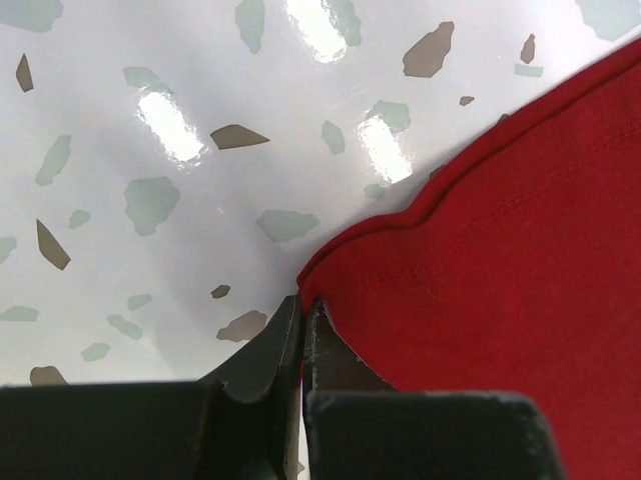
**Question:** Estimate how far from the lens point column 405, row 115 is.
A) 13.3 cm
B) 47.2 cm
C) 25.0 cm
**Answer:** A

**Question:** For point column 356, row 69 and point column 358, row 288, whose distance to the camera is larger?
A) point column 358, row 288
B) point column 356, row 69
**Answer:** A

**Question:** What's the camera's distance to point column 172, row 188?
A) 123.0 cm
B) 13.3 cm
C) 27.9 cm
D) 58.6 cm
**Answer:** B

